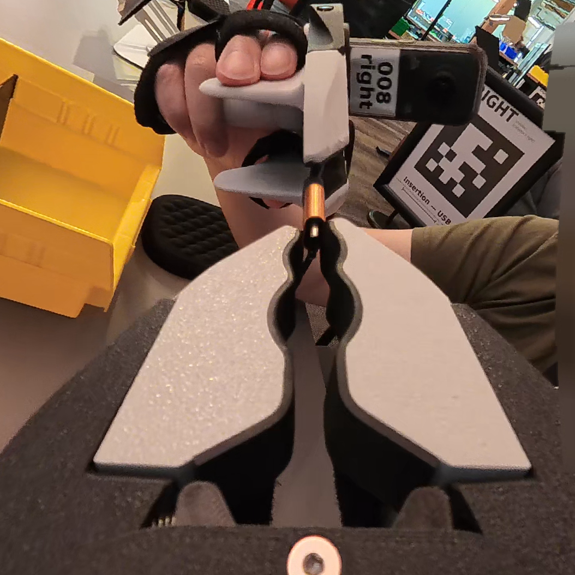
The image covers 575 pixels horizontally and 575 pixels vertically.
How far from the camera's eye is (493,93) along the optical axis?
0.713 metres

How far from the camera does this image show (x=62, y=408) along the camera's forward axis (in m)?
0.075

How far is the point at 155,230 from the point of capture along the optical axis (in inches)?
18.57

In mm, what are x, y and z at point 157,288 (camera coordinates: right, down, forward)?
(-125, -3, 444)

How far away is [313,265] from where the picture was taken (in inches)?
18.48

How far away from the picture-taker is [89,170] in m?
0.487

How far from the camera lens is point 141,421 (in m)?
0.073

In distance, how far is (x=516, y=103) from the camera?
0.693 meters

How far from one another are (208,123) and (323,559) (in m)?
0.201

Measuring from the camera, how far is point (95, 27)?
83.9cm

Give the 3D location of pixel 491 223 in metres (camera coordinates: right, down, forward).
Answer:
(0.227, -0.073, 0.465)

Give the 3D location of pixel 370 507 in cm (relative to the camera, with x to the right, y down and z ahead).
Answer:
(8.5, 21.4, 44.7)

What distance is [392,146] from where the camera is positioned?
12.952ft
